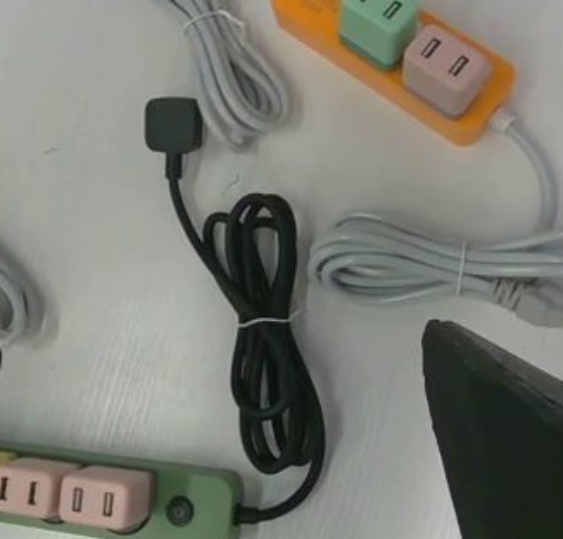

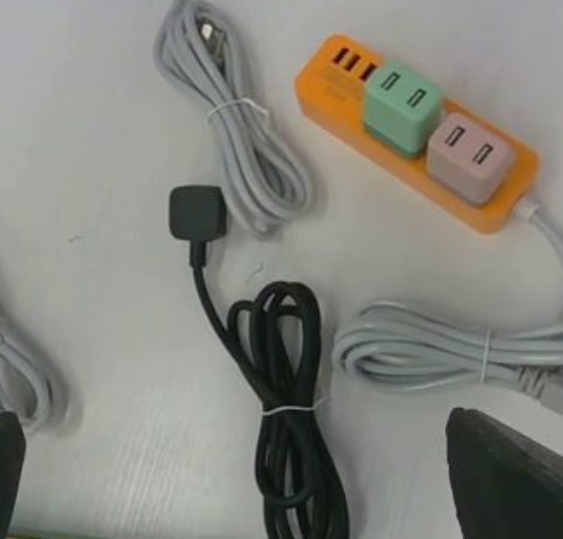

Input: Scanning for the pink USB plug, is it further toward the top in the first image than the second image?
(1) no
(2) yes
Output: (2) yes
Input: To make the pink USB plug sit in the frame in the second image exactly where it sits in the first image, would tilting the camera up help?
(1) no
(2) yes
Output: (1) no
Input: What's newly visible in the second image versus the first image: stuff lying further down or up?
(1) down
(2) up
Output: (2) up
